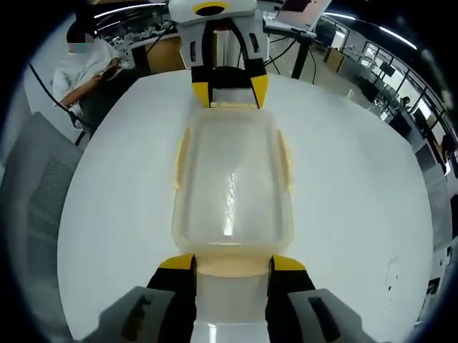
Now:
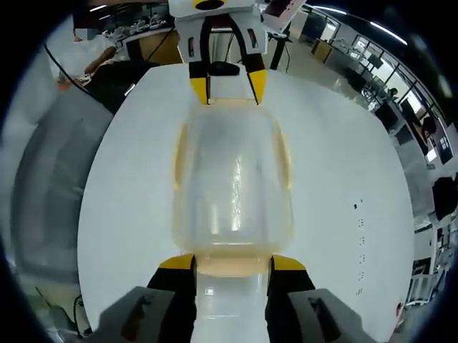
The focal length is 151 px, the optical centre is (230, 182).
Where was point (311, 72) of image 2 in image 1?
[326, 82]
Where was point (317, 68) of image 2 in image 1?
[330, 77]
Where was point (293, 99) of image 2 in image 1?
[335, 130]
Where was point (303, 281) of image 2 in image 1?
on the gripper
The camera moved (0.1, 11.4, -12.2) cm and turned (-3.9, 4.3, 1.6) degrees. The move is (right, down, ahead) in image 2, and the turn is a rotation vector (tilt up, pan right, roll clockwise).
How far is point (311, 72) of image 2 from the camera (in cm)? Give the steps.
In image 1: (326, 82)
Lens distortion: too large to triangulate
Depth by eye ~ 218.4 cm
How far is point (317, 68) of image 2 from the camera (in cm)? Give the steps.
In image 1: (330, 77)
Lens distortion: too large to triangulate
Depth by eye ~ 241.2 cm
